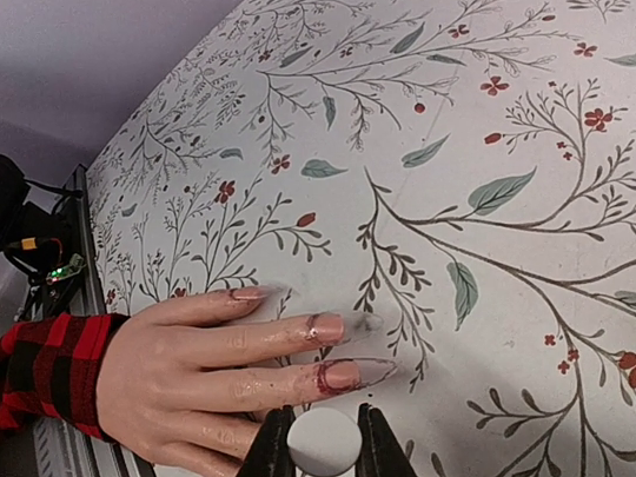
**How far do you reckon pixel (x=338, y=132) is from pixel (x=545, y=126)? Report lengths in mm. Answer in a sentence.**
The estimated distance from pixel (x=545, y=126) to pixel (x=338, y=132) is 117 mm.

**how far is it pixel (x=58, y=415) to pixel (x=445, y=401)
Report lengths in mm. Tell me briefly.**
Straight-line distance, pixel (x=58, y=415) to pixel (x=445, y=401): 218 mm.

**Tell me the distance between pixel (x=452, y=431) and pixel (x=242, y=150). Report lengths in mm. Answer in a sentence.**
The distance of pixel (x=452, y=431) from pixel (x=242, y=150) is about 227 mm.

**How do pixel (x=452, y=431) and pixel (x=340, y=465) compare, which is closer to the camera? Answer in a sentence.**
When pixel (x=452, y=431) and pixel (x=340, y=465) are compared by distance to the camera, the closer is pixel (x=340, y=465).

